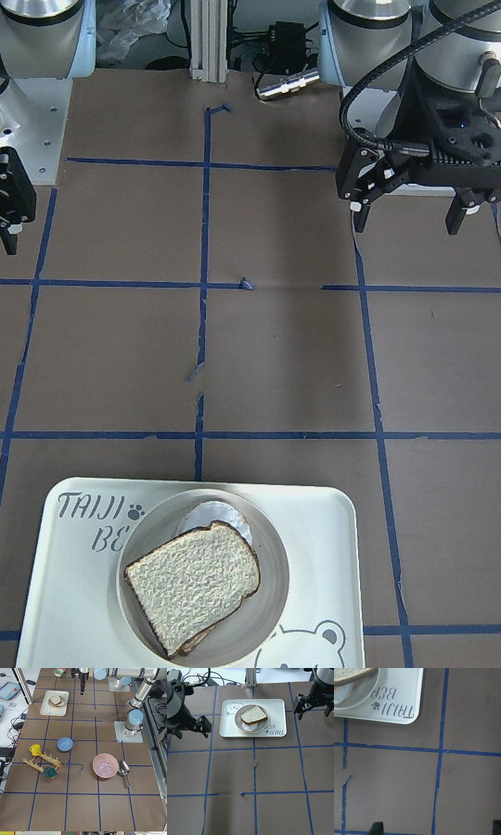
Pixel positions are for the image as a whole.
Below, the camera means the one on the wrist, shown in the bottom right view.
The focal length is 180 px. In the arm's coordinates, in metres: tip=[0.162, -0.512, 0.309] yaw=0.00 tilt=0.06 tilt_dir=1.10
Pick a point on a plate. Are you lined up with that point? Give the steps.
Plate: at (365, 701)
Spot straight below the gripper: (425, 774)
Offset right in the picture ≈ -0.146 m
Offset up in the picture ≈ 0.190 m
Picture right, in the arm's axes = (cos(yaw), sin(yaw)) = (cos(0.00), sin(0.00)) = (1.000, 0.000)
Picture up, in the arm's axes = (-sin(yaw), cos(yaw)) = (0.000, 1.000)
Move = offset right · picture right + offset up · picture up = -0.146 · (1.000, 0.000) + 0.190 · (0.000, 1.000) = (-0.146, 0.190) m
New position = tip + move = (0.162, -0.512) + (-0.146, 0.190) = (0.016, -0.322) m
Distance to move = √((-0.146)² + 0.190²) = 0.240 m
Lined up (within 0.02 m)? 0.240 ≥ 0.02, so no
